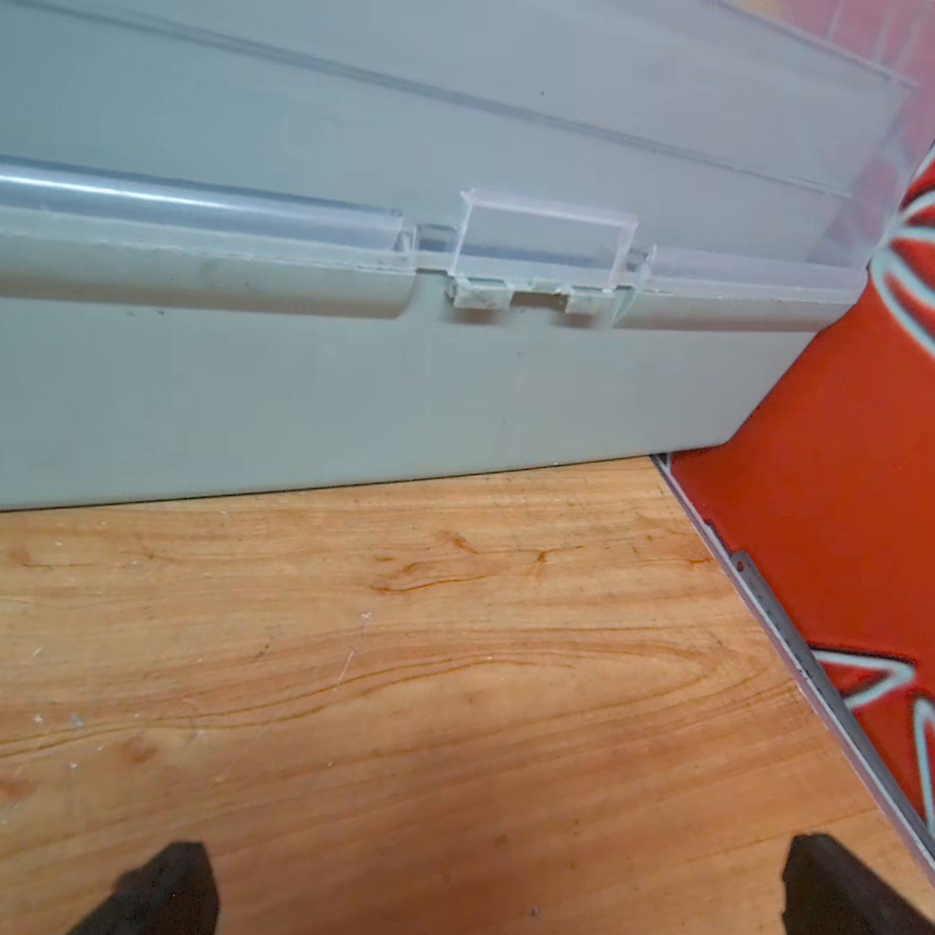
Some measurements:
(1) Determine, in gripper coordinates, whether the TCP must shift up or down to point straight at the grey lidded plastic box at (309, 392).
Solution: Up
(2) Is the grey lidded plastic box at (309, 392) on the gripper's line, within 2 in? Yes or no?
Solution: No
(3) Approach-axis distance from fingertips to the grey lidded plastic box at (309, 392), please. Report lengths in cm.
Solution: 15.9 cm
